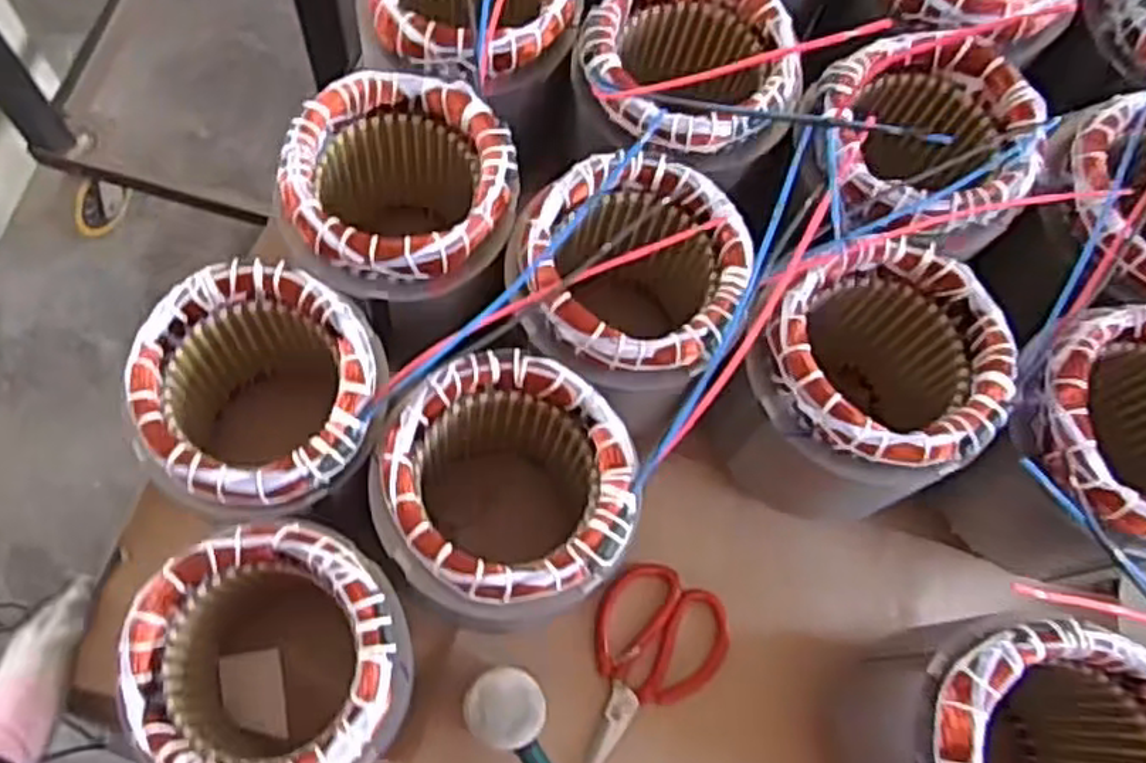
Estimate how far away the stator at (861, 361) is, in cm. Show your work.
Endpoints: (960, 262), (796, 515)
True size ≈ 19.9 cm
Size in the image = √((960 - 796)² + (515 - 262)²) = 302 px
Focal length ≈ 880 px
Depth = focal length × true size / size in the image = 880 × 19.9 / 302 = 58.0 cm
